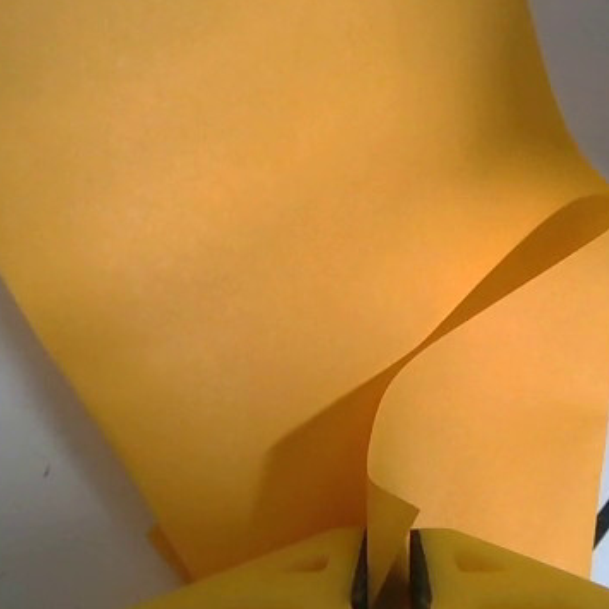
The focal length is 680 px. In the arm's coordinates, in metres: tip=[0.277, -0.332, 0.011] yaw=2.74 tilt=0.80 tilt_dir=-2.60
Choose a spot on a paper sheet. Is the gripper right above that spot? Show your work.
Paper sheet: pixel (254, 151)
Spot straight below the gripper: (393, 558)
Gap right in the image ≈ -0.021 m
Gap up in the image ≈ 0.055 m
Image right, in the arm's axes = (cos(yaw), sin(yaw)) = (cos(2.74), sin(2.74)) = (-0.920, 0.391)
Image up, in the arm's axes = (-sin(yaw), cos(yaw)) = (-0.391, -0.920)
Move = gap right × image right + gap up × image up = -0.021 × (-0.920, 0.391) + 0.055 × (-0.391, -0.920) = (-0.002, -0.059) m
New position = tip + move = (0.277, -0.332) + (-0.002, -0.059) = (0.275, -0.391) m
Distance to move = √((-0.002)² + (-0.059)²) = 0.059 m
Lined up (within 0.02 m)? 0.059 ≥ 0.02, so no
